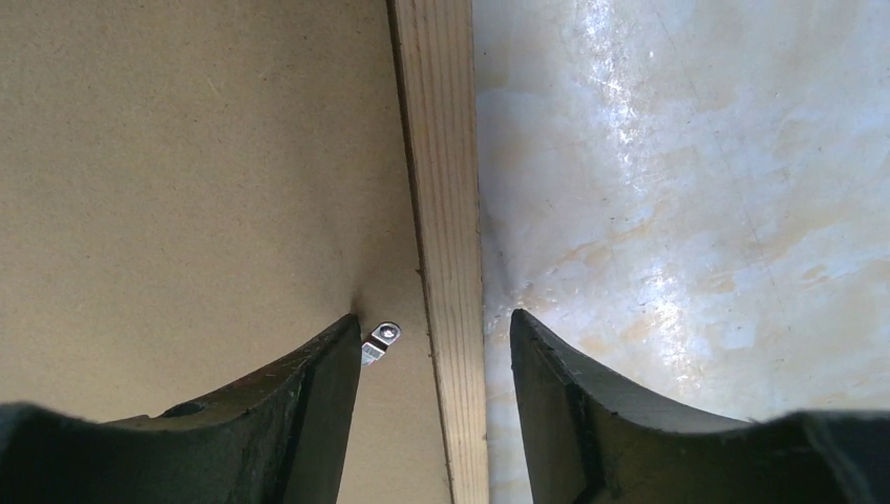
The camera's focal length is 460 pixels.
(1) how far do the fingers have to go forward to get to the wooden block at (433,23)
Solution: 2.9 centimeters
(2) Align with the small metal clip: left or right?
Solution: Left
